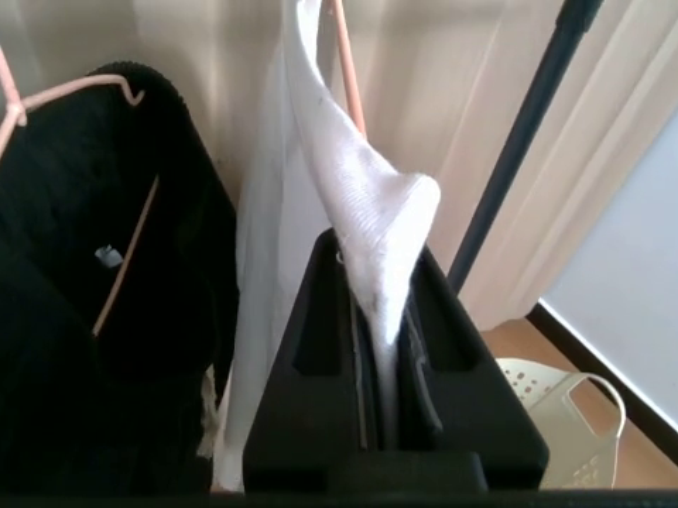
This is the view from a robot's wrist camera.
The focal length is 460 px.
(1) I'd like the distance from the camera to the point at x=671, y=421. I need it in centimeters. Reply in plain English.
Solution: Looks like 115.7 centimetres.
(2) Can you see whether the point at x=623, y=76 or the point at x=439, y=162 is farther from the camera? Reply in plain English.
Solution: The point at x=623, y=76.
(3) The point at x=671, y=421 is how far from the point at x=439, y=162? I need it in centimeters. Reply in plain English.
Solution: Around 105.6 centimetres, point to point.
